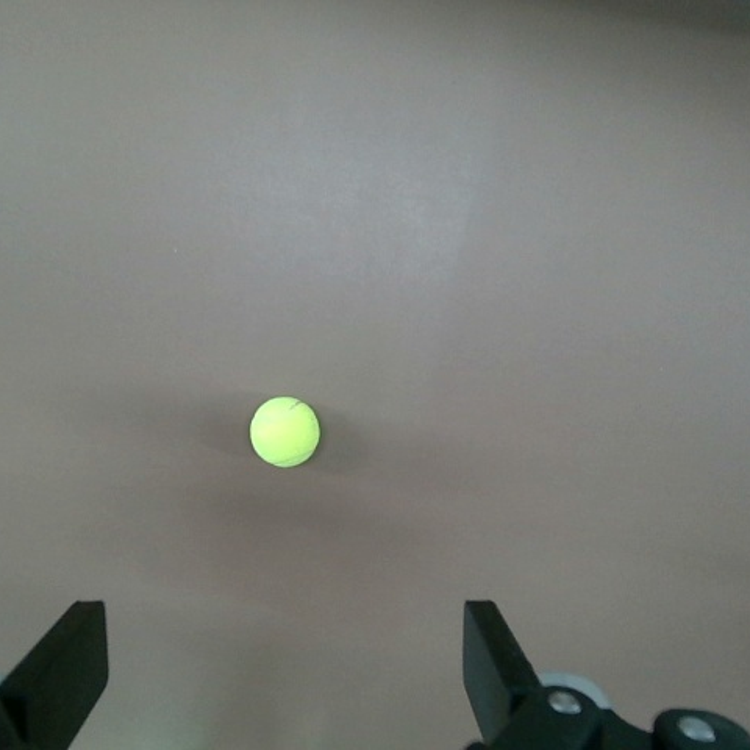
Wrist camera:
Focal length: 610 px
Lining my fingers up with the tennis ball at column 283, row 425 takes a sideways move of 28 mm to the left.
Measured along the approach axis, the fingertips are short of the tennis ball at column 283, row 425 by 392 mm.
